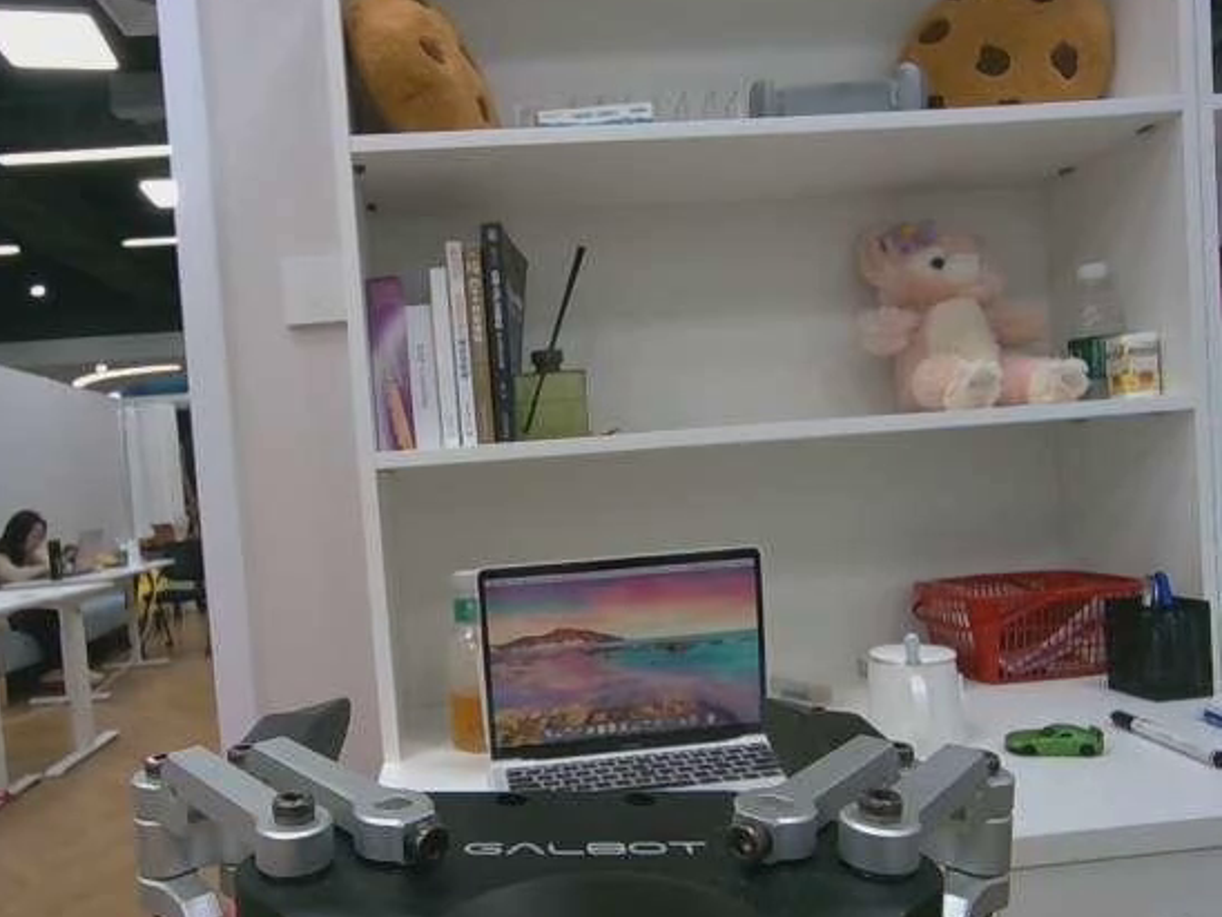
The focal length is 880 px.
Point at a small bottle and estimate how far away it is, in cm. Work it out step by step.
Position in the image: (467, 703)
Edge pixels: (459, 572), (467, 750)
Size in the image = sqrt((467 - 459)^2 + (750 - 572)^2) = 178 px
Real size: about 20.2 cm
Depth = focal length * real size / size in the image = 880 * 20.2 / 178 = 99.9 cm
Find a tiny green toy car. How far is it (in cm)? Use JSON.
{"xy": [1067, 741], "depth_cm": 82.7}
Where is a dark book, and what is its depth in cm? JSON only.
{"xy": [505, 266], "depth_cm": 102.4}
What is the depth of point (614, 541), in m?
1.222
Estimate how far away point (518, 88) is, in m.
1.192
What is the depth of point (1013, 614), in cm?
107.5
